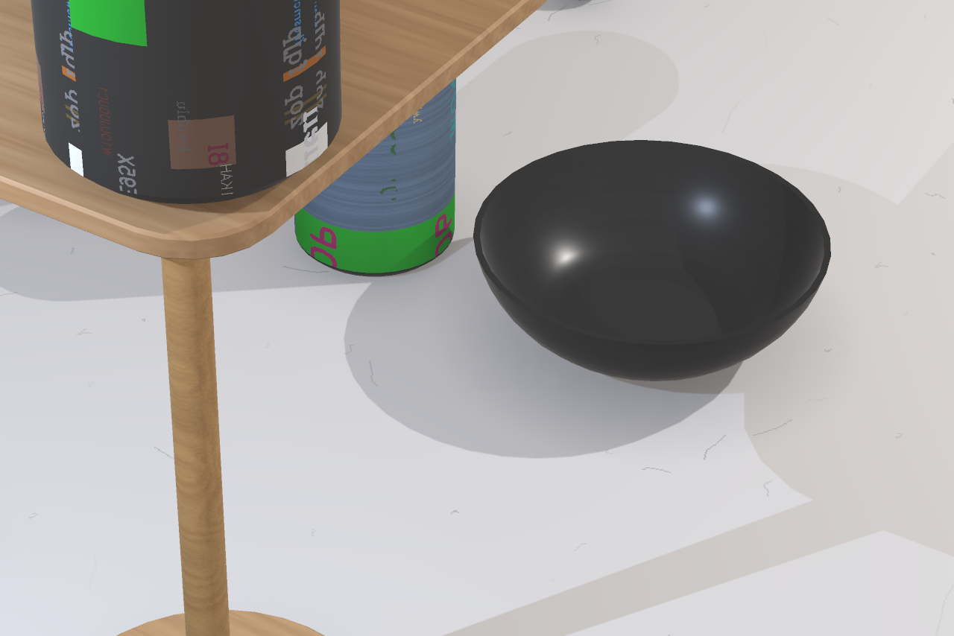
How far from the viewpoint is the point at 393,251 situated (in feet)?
4.145

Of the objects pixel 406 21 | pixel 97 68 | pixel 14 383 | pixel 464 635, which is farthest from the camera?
pixel 14 383

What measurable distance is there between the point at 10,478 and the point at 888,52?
53.4 cm

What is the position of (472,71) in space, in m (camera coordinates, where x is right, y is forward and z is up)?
(-0.002, 1.419, 0.125)

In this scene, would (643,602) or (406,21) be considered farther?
(643,602)

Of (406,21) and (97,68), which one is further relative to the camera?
(406,21)

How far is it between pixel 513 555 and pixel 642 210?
0.224 metres

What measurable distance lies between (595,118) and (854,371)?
9.01 inches

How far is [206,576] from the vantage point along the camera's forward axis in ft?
3.222

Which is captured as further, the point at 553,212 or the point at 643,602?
the point at 553,212

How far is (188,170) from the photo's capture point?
75.5cm

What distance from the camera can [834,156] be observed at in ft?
4.464

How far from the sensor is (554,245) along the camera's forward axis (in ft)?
4.161

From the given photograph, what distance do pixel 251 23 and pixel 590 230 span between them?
556 millimetres

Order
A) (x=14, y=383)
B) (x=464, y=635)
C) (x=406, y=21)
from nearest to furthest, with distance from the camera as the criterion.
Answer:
(x=406, y=21)
(x=464, y=635)
(x=14, y=383)

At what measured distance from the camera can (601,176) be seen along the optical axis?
1.280 meters

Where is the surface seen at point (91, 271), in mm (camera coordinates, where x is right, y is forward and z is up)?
(-176, 1276, 21)

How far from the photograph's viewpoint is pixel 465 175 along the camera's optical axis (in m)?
1.343

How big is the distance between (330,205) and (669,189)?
15.7 cm

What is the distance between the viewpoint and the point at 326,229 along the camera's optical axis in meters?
1.262

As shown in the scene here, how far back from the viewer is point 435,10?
0.855 m

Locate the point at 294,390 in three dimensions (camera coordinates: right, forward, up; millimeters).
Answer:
(-79, 1207, -31)

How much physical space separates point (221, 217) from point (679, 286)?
0.527m
